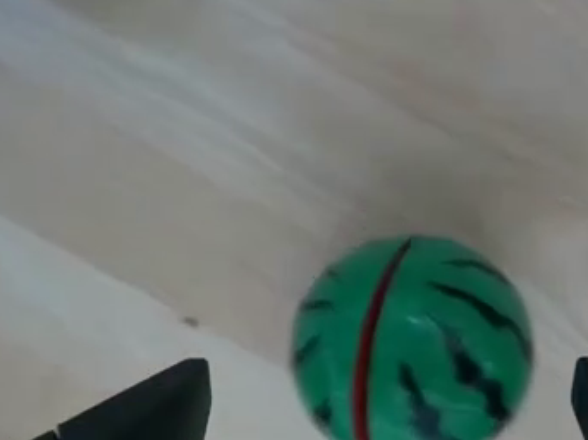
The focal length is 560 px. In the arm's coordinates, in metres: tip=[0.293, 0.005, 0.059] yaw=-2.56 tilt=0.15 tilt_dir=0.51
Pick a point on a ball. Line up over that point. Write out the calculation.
Ball: pixel (413, 344)
Spot straight below the gripper: (401, 361)
Gap right in the picture ≈ 0.002 m
Gap up in the picture ≈ 0.003 m
Picture right, in the arm's axes = (cos(yaw), sin(yaw)) = (cos(-2.56), sin(-2.56)) = (-0.836, -0.549)
Picture up, in the arm's axes = (-sin(yaw), cos(yaw)) = (0.549, -0.836)
Move = gap right × picture right + gap up × picture up = 0.002 × (-0.836, -0.549) + 0.003 × (0.549, -0.836) = (0.000, -0.004) m
New position = tip + move = (0.293, 0.005) + (0.000, -0.004) = (0.293, 0.001) m
Length of the move = √(0.000² + (-0.004)²) = 0.004 m
Already lined up (within 0.02 m)? 0.004 < 0.02, so yes
